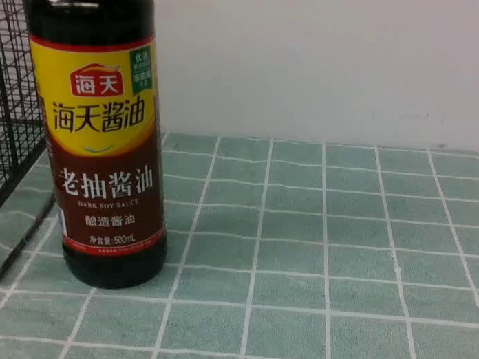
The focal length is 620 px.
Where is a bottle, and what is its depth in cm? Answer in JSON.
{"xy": [91, 33], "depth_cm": 27.8}
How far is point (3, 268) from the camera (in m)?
0.396
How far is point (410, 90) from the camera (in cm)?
55.3
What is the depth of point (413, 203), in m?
0.498
